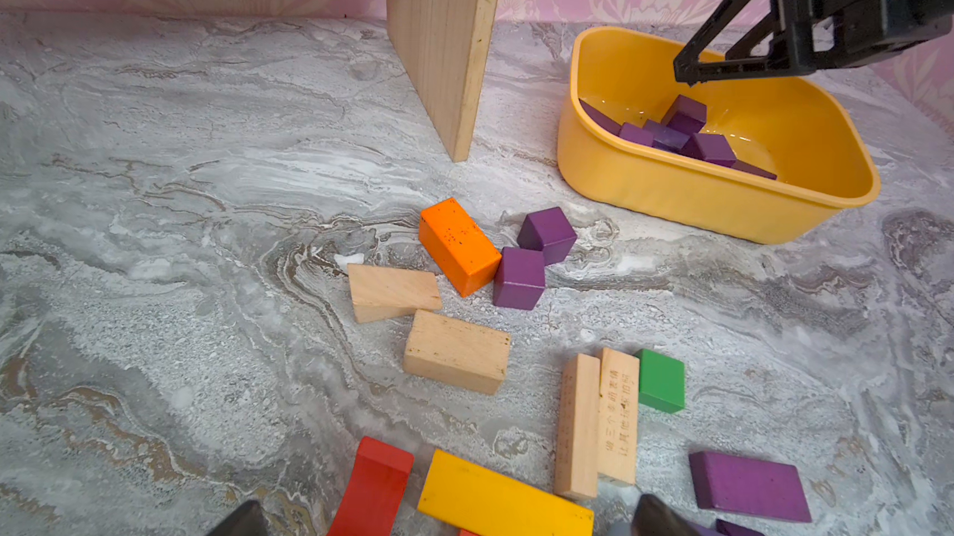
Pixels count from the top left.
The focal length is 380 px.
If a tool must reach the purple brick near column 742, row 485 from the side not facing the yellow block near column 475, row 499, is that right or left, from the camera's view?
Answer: Right
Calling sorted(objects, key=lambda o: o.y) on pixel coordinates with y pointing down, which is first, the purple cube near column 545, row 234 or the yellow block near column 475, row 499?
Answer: The purple cube
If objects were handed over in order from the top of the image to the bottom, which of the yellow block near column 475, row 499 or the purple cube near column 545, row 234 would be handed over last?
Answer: The yellow block
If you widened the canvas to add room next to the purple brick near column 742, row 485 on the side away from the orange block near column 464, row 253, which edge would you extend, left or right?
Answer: Right
